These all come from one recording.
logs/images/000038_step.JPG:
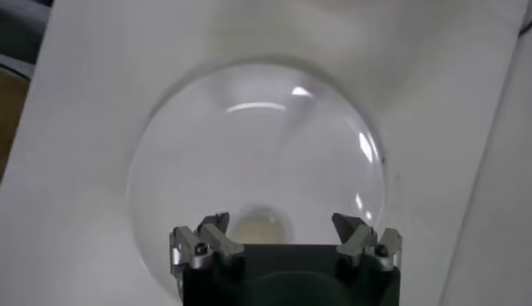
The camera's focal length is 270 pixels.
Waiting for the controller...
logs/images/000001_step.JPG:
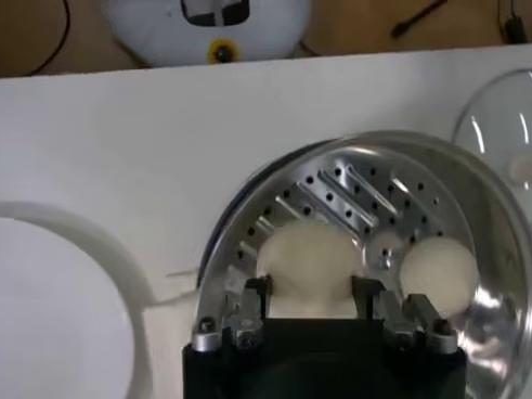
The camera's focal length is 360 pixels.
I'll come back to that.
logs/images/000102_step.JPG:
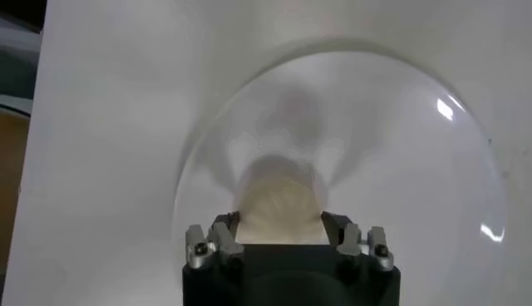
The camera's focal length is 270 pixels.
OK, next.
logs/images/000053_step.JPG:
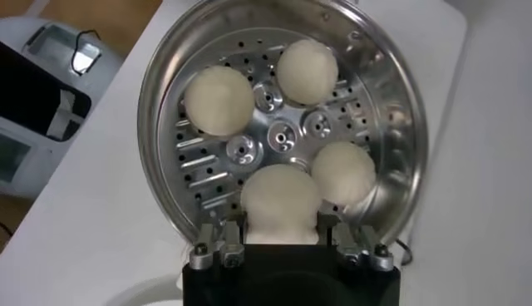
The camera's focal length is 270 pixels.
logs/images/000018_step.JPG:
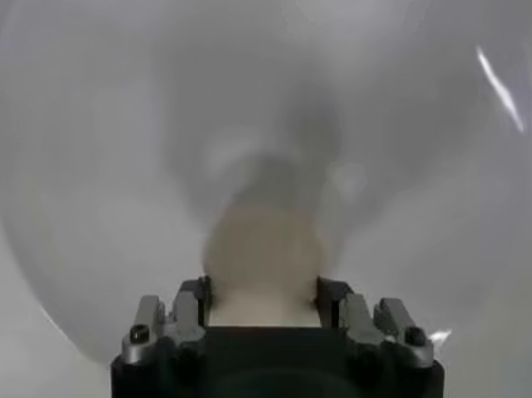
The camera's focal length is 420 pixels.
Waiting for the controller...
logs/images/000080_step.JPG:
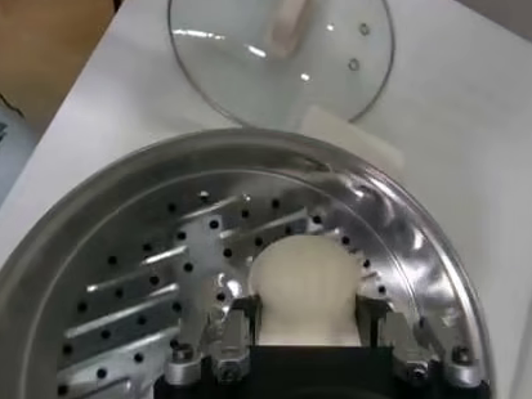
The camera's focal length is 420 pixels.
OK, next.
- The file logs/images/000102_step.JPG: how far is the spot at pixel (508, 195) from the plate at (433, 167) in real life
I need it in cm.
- roughly 9.6cm
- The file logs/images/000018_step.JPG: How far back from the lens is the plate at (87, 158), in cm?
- Approximately 23.4cm.
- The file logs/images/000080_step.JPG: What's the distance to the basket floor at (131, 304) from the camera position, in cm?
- It's about 28.3cm away.
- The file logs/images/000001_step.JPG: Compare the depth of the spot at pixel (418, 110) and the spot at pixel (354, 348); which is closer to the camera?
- Closer: the spot at pixel (354, 348)
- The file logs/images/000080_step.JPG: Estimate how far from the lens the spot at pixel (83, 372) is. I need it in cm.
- Roughly 27.2cm from the viewpoint.
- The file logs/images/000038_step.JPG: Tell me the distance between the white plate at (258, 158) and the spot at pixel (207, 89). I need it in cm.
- About 10.5cm, straight-line.
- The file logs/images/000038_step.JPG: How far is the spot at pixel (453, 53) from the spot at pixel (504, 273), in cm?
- Roughly 34.0cm in a straight line.
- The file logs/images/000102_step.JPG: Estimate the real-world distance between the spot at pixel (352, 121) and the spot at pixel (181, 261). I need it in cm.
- Roughly 21.1cm in a straight line.
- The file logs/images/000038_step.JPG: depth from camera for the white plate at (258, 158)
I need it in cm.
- Around 35.0cm.
